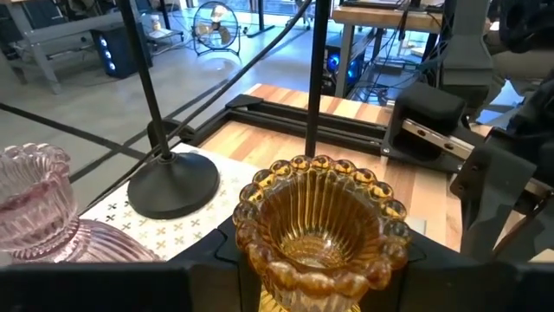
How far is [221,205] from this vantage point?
21.5 cm

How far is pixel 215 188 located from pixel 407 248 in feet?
0.576

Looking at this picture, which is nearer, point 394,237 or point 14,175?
point 394,237

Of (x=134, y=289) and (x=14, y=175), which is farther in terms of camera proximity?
(x=14, y=175)

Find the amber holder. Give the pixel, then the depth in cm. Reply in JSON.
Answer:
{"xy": [319, 227], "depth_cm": 9.3}

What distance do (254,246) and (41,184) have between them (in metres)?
0.081

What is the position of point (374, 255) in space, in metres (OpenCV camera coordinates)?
(0.023, 0.023, 0.067)

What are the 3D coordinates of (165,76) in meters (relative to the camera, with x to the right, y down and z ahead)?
(-1.319, -0.968, 3.255)

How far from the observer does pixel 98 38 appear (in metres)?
3.012

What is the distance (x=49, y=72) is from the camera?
287.3cm

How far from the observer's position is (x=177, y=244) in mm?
190

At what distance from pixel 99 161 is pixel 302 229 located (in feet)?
7.448

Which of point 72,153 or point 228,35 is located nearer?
point 72,153

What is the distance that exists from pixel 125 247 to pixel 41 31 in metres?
3.679

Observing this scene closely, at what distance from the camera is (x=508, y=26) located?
0.209m

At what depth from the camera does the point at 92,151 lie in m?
2.085

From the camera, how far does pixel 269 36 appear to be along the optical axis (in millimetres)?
4345

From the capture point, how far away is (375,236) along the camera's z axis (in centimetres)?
7.3
